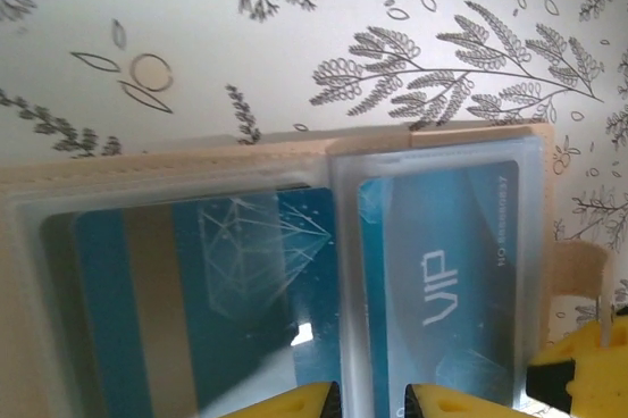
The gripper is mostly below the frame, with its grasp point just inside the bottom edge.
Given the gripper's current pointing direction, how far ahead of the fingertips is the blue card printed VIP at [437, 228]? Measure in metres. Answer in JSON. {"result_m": 0.039}
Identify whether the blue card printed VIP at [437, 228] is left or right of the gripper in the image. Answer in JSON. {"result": "right"}
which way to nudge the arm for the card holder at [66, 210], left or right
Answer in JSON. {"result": "left"}
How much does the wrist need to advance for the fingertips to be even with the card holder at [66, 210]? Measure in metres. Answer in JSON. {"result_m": 0.008}
